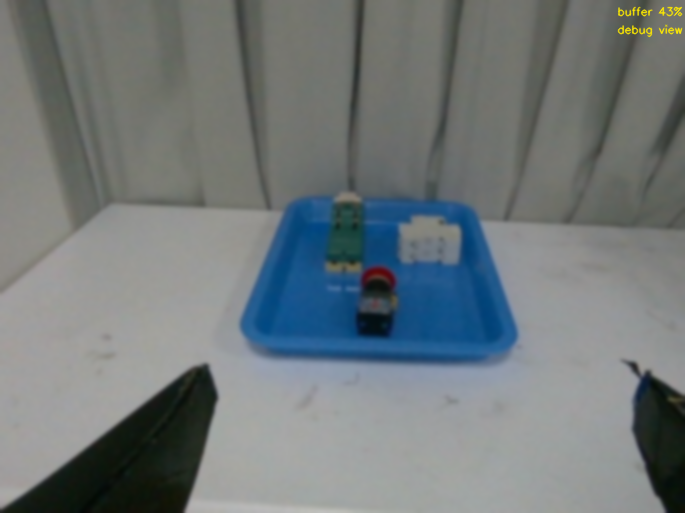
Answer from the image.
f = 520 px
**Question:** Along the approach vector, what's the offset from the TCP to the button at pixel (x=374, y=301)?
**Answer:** 34.6 cm

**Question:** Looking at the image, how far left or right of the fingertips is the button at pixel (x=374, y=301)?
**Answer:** 0.4 cm left

